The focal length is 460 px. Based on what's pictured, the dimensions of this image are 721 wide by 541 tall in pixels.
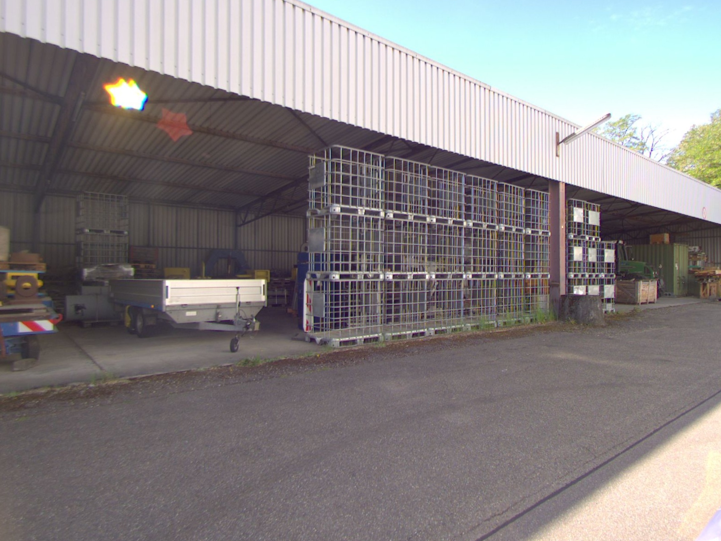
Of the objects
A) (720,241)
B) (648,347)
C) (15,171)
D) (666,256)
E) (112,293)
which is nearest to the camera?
(648,347)

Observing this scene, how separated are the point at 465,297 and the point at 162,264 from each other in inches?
573

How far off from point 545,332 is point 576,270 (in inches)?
191

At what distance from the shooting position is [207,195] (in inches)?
773

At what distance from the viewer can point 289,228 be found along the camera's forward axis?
23613 millimetres

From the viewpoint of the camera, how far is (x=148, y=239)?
19474 mm

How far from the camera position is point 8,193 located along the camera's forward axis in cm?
1678

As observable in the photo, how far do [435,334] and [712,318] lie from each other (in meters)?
9.74

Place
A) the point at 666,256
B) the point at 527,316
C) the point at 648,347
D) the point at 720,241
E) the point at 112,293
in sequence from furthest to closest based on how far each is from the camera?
the point at 720,241 > the point at 666,256 > the point at 527,316 > the point at 112,293 > the point at 648,347

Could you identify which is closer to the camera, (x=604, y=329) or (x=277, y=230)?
(x=604, y=329)

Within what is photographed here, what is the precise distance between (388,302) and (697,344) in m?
6.34

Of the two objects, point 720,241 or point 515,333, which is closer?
point 515,333

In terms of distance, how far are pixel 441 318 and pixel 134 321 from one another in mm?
6658

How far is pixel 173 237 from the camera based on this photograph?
20151 millimetres

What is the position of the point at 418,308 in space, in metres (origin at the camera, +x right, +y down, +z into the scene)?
(1.25, 0.78, 9.71)

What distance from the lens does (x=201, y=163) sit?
15156mm

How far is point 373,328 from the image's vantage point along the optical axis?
8.99m

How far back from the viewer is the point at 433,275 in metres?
9.42

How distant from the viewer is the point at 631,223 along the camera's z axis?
34.4m

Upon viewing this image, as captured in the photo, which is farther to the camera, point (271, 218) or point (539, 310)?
point (271, 218)

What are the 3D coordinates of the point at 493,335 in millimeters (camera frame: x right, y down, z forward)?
(2862, 1340, 9663)

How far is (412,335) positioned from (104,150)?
10496 millimetres

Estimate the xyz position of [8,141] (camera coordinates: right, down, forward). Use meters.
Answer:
(-9.62, -3.40, 12.94)
